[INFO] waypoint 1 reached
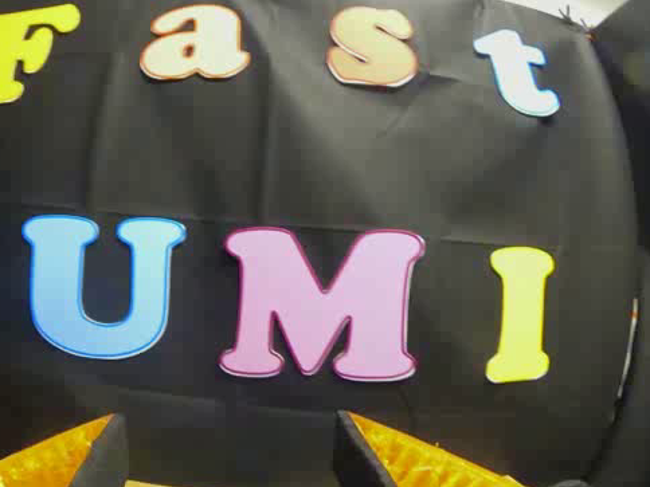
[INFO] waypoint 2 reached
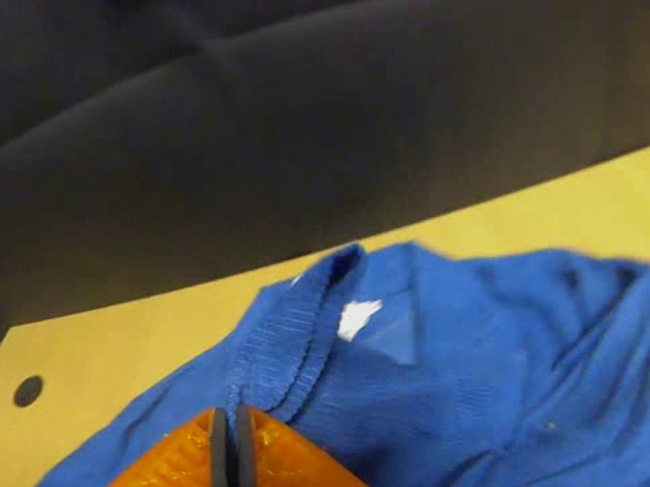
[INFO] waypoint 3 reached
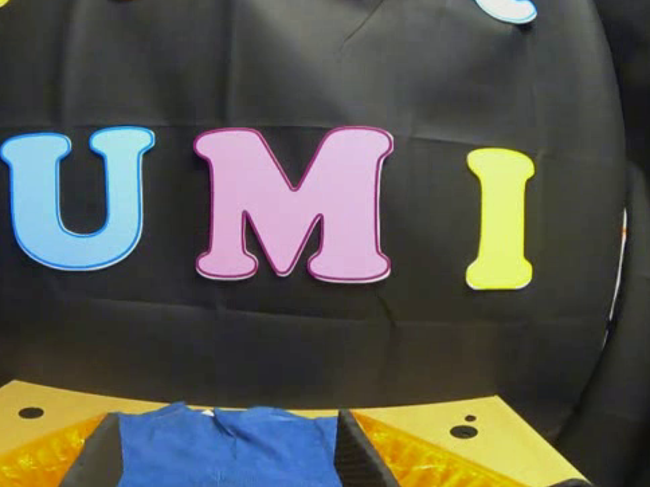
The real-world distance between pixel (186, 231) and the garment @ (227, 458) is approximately 0.473 m.
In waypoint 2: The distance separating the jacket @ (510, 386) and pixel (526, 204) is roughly 0.235 m.
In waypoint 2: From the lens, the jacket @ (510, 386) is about 0.258 m away.
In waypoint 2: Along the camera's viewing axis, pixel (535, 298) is 0.311 m out.
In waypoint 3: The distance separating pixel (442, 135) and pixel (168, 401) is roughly 0.841 m.
